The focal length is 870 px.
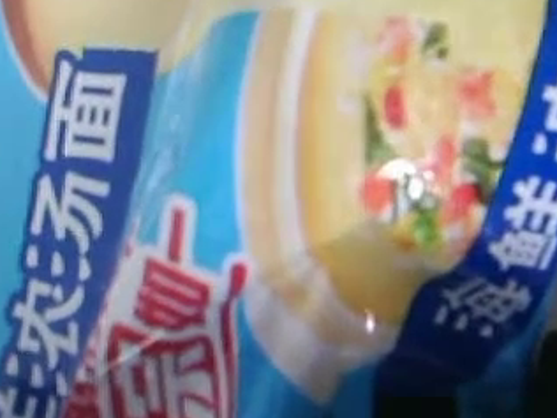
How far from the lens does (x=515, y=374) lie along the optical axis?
0.322 ft

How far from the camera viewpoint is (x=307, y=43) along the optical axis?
0.088 m

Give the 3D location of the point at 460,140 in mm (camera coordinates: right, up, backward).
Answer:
(18, 7, -85)

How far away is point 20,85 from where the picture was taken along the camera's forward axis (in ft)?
0.353

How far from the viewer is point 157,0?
101 mm

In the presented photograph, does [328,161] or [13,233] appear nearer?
[328,161]

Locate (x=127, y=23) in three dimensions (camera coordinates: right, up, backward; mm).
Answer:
(-18, 22, -103)

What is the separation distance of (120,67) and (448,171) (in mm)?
41

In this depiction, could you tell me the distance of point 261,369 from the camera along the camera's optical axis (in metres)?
0.086

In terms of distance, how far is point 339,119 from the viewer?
3.40 inches

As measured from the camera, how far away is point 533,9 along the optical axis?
95mm

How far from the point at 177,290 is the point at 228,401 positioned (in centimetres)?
1.2

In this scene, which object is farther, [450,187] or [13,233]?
[13,233]

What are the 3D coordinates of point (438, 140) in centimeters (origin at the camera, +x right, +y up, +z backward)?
(1.6, 0.7, -8.5)

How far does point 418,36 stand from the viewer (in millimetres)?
86

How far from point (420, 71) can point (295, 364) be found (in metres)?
0.031

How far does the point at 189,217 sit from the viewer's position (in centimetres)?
9.0

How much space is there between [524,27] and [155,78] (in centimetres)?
4.1
